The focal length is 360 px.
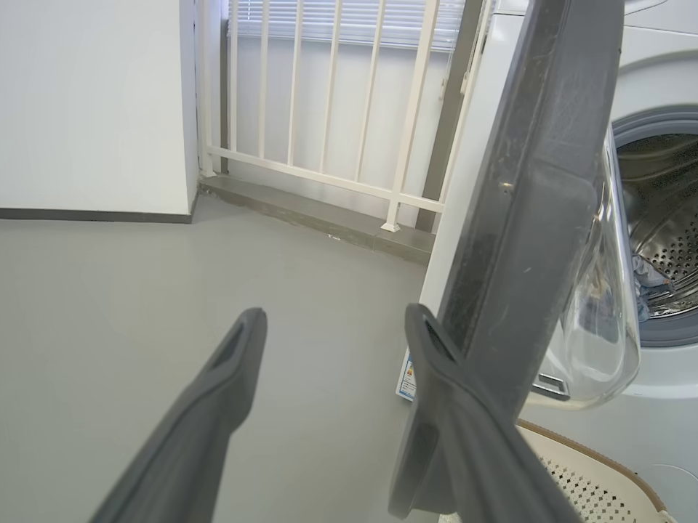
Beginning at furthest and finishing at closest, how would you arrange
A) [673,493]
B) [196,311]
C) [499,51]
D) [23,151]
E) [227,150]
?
1. [227,150]
2. [23,151]
3. [196,311]
4. [673,493]
5. [499,51]

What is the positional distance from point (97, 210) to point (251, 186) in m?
0.616

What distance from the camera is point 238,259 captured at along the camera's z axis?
3.978 ft

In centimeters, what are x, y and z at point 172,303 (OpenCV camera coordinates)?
(-46.4, 11.2, 93.2)

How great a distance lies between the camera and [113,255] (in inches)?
43.98

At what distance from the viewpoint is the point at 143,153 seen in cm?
126.6

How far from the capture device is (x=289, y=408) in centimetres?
68.3

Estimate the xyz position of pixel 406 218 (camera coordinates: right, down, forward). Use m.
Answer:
(0.233, -0.174, 1.436)

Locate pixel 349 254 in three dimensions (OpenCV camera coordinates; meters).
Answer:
(0.001, -0.026, 1.365)

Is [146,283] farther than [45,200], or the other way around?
[45,200]

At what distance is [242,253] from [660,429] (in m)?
1.154

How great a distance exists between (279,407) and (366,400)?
172 mm

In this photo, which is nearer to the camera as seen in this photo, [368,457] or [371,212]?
[368,457]

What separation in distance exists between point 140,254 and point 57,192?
45.5 cm

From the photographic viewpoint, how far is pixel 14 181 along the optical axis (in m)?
1.196

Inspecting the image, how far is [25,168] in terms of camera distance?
118.7 centimetres

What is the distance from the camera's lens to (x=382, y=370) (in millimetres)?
812

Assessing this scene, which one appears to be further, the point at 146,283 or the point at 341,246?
the point at 341,246

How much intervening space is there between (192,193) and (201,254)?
391 millimetres

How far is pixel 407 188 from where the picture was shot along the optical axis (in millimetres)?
1382

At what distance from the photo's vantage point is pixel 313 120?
4.538 ft

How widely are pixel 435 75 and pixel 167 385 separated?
121.8 cm

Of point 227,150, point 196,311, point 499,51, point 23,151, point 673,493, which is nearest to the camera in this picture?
point 499,51
